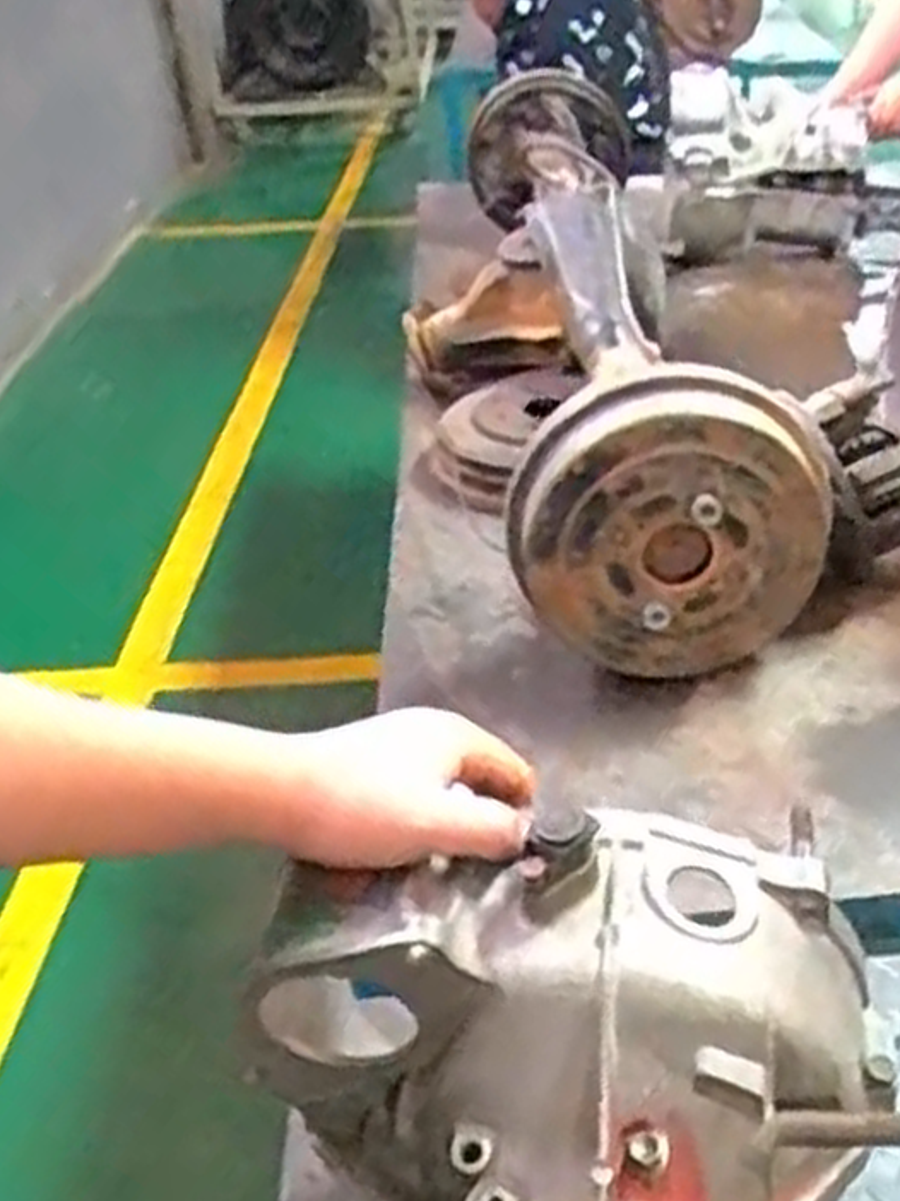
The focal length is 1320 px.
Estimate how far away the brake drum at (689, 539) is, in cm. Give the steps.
Edge pixels: (504, 520), (833, 520)
True size ≈ 27.6 cm
Apparent size = 833 - 504 = 329 px
Depth = focal length · true size / apparent size = 1320 · 27.6 / 329 = 110.7 cm
